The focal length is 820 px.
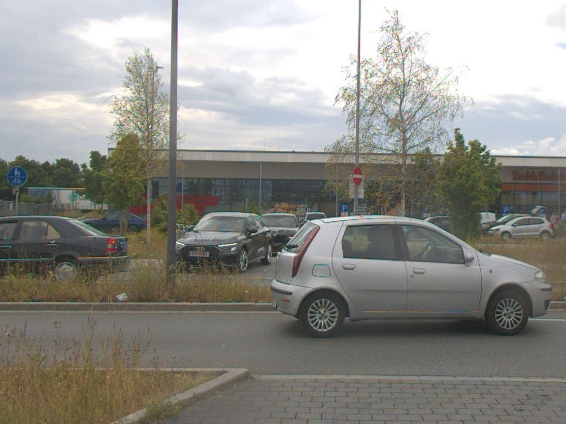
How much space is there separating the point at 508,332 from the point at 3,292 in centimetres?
789

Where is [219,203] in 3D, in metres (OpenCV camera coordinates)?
(-5.59, -0.76, 72.72)

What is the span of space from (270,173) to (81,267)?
184 feet

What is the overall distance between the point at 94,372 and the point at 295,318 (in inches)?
130

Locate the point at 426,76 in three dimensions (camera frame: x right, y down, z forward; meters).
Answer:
(4.87, -4.42, 27.59)

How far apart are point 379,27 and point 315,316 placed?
62.9 feet

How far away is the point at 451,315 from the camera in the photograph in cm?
1056

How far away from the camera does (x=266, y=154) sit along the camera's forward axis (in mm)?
68305

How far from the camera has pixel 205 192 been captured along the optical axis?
7271cm

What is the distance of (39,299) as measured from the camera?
1322 centimetres

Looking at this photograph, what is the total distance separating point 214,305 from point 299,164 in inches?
2376

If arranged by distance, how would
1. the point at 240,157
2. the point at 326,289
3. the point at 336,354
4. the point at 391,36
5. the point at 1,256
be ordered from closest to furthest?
the point at 336,354 < the point at 326,289 < the point at 1,256 < the point at 391,36 < the point at 240,157

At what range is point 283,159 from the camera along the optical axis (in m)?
68.3

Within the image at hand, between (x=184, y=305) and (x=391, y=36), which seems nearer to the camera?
(x=184, y=305)

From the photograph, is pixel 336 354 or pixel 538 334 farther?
pixel 538 334

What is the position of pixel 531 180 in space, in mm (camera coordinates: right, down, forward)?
(22649, -2745, 73375)

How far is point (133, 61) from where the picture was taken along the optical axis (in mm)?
28747

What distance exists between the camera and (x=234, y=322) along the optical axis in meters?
11.5

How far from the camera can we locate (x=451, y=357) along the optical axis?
899 cm

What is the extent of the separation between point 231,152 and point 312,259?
191 feet

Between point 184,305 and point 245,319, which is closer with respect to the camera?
point 245,319

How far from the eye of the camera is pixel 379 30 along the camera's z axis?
1097 inches

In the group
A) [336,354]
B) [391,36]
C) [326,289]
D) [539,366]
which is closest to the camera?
[539,366]
